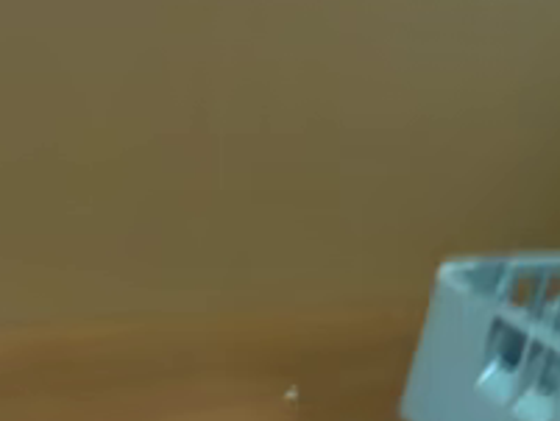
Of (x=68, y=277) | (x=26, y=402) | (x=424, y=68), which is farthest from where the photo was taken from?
(x=424, y=68)

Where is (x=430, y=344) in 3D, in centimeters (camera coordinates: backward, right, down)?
(-55.9, 9.5, 8.4)

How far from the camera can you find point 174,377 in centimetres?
59.5

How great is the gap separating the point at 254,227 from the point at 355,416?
0.617 ft

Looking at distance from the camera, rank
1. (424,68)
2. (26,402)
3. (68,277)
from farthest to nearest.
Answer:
(424,68) > (68,277) > (26,402)

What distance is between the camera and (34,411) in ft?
1.754

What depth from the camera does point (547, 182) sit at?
0.819m

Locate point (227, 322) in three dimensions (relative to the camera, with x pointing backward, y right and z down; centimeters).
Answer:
(-69.3, -3.9, 8.6)

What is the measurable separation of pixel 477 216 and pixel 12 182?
15.61 inches

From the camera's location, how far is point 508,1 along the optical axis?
2.414ft

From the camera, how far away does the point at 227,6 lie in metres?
0.640

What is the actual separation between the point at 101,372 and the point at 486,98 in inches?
15.31

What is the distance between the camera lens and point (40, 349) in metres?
0.610

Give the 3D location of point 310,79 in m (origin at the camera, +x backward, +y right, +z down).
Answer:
(-0.685, 0.024, -0.097)

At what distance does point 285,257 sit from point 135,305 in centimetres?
12.5

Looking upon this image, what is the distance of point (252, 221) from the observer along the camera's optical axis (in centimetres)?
70.2

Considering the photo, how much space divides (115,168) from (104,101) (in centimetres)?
4.7

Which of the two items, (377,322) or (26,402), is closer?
(26,402)

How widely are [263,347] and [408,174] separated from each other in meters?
0.197

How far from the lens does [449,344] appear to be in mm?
542

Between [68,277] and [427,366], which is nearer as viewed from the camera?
[427,366]

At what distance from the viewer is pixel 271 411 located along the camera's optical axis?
0.570 meters
